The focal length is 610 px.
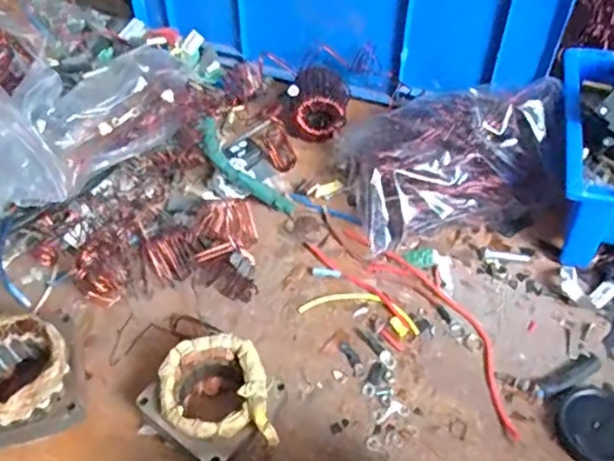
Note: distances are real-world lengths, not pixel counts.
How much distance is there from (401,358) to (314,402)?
0.242ft

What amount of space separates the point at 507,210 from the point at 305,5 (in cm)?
30.2

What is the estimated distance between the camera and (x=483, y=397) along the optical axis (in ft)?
1.440

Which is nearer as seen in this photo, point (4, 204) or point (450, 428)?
point (450, 428)

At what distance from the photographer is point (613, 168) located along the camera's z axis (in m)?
0.498

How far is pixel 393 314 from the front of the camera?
1.583 ft

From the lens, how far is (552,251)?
528mm

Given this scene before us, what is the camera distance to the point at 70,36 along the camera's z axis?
0.730m

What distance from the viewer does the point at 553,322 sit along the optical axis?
0.481 meters

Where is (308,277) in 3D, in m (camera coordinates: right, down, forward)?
(0.001, 0.039, 0.510)

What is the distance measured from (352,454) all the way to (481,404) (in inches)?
3.93

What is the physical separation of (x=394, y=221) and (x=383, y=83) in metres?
0.185

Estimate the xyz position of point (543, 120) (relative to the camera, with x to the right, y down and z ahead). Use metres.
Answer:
(0.208, -0.097, 0.537)

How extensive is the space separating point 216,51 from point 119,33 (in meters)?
0.116

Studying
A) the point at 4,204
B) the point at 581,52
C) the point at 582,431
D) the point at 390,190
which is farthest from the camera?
the point at 581,52

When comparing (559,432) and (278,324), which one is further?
(278,324)

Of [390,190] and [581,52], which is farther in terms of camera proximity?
[581,52]

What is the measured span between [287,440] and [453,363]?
13.7 cm

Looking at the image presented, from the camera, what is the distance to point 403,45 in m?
0.606

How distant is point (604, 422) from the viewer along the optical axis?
413 mm

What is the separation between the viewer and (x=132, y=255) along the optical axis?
0.499m

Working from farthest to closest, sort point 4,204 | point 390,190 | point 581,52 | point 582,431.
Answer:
point 581,52
point 390,190
point 4,204
point 582,431

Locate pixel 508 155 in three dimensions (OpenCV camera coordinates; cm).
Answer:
(18.1, -6.7, 54.8)
